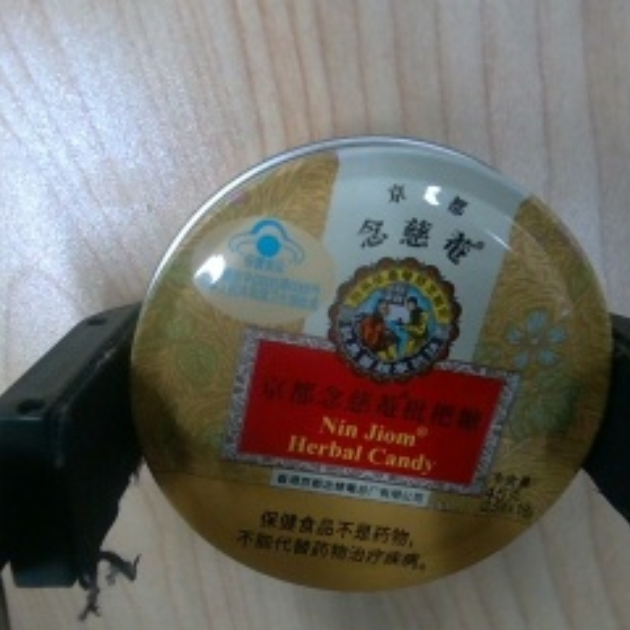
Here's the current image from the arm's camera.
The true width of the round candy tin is 6 centimeters.
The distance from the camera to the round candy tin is 7 centimeters.
